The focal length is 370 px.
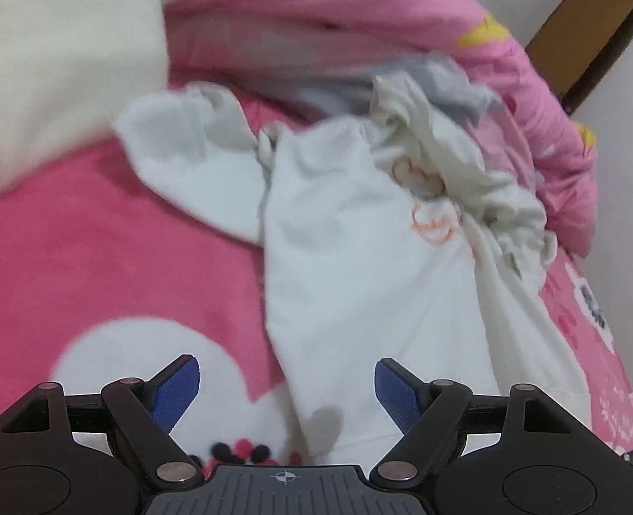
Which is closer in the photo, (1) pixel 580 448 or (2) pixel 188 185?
(1) pixel 580 448

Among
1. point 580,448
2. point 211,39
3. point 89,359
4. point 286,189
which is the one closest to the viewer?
point 580,448

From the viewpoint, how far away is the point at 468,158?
44.0 cm

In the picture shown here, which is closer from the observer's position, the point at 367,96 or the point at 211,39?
the point at 211,39

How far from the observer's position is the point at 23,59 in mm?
153

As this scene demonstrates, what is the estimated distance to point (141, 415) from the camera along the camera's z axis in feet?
0.24

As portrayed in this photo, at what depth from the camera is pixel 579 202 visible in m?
0.74

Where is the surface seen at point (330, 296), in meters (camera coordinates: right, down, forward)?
(0.010, 0.027, 0.257)

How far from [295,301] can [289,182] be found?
0.351 feet

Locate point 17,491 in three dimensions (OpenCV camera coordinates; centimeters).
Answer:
(-5.2, 4.1, 3.9)

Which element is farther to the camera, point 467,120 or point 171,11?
point 467,120

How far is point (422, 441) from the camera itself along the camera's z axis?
70 mm

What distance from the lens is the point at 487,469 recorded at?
5.7 cm

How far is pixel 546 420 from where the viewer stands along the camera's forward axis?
2.96 inches

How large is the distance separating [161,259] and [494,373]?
11.73 inches

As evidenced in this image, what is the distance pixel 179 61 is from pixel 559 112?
0.70 metres

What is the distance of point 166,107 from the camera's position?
0.762 feet

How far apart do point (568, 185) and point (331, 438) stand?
864mm

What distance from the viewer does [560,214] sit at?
770 mm

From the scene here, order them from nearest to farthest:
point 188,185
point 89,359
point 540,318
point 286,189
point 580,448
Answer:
point 580,448 < point 89,359 < point 188,185 < point 286,189 < point 540,318

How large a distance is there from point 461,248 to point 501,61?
30.9cm

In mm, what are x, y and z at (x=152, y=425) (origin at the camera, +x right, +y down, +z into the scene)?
(-36, 37, 71)

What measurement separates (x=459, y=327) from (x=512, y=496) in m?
0.28
